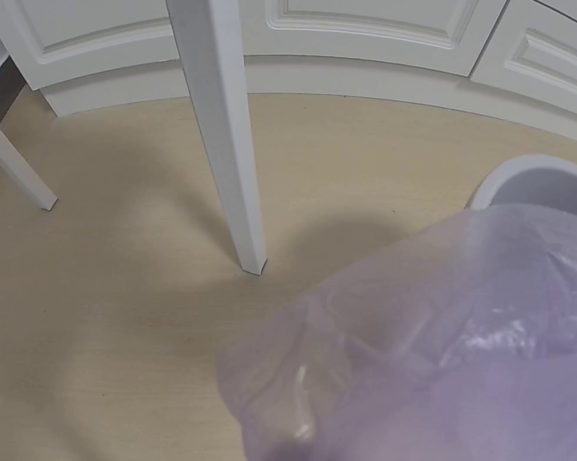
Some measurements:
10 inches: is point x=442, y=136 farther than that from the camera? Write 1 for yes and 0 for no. 1
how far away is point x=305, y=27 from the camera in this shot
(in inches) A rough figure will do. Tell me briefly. Roughly 17 inches from the viewpoint.
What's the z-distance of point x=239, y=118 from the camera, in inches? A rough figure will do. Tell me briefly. 7 inches.
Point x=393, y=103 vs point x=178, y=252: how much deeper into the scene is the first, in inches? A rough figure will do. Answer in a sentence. It's 7 inches deeper.
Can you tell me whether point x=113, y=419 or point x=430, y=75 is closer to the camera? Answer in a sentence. Point x=113, y=419 sits closer.
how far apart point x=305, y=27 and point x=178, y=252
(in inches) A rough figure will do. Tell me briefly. Straight line: 15 inches.
